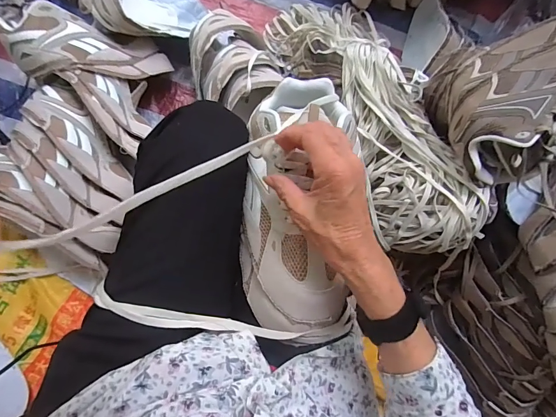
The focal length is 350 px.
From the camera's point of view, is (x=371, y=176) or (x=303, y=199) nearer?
(x=303, y=199)

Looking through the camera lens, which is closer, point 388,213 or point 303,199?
point 303,199

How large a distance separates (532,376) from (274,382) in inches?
23.24

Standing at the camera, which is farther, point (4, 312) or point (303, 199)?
point (4, 312)

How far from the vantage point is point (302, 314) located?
1.177ft

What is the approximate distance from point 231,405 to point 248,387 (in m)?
0.020

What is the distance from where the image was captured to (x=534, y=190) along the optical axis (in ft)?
2.028

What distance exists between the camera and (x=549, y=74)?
48.8 centimetres

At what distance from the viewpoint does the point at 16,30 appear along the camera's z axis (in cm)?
59.6

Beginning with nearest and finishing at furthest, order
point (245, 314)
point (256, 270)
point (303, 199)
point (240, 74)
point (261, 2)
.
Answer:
point (303, 199), point (256, 270), point (245, 314), point (240, 74), point (261, 2)

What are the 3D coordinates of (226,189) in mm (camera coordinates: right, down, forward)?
(-60, -22, 411)

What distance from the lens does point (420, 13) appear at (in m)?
0.844

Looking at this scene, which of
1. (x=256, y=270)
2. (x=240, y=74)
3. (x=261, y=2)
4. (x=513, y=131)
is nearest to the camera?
(x=256, y=270)

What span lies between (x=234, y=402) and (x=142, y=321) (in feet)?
0.416

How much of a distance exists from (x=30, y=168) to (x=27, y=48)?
0.200m

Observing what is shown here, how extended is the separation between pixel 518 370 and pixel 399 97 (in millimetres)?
539

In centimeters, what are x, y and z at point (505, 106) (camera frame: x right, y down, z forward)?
(31.7, -14.3, 49.3)

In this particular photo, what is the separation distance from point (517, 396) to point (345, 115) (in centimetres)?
65.5

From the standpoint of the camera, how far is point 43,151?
605 mm

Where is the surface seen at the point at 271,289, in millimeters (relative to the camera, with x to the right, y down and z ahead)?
(-6, 86, 372)

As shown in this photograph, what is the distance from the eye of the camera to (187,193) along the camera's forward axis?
389 millimetres

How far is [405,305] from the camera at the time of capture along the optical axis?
12.04 inches

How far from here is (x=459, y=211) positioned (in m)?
0.536
